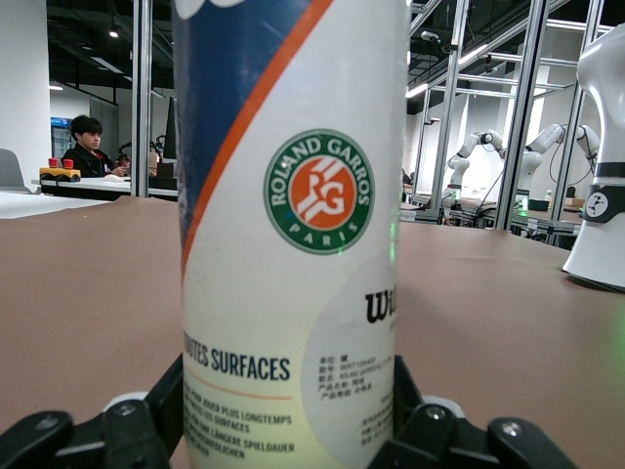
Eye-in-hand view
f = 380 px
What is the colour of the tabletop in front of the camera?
Brown
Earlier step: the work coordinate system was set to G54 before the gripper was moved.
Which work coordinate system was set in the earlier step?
G54
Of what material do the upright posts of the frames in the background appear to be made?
Metal
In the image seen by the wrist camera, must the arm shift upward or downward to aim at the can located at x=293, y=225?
Up.
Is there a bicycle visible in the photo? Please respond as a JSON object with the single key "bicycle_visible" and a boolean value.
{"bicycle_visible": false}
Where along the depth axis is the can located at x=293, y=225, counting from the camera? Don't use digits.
Four inches.
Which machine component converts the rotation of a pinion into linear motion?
A rack
